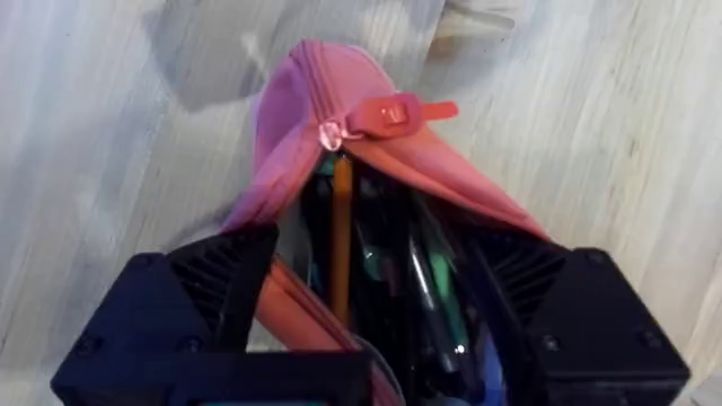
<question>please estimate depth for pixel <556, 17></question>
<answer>259 millimeters.</answer>
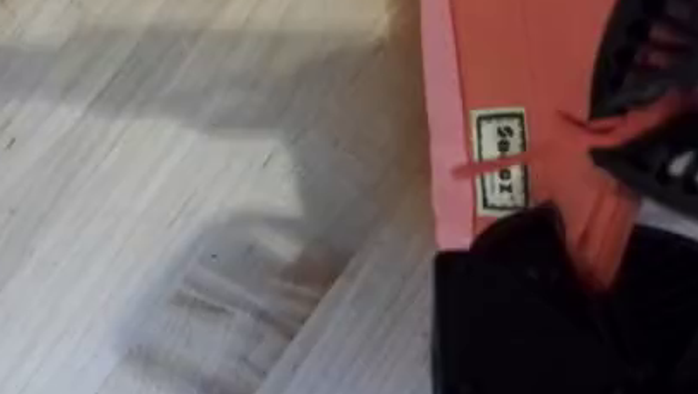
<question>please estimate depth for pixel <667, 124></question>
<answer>139 millimeters.</answer>
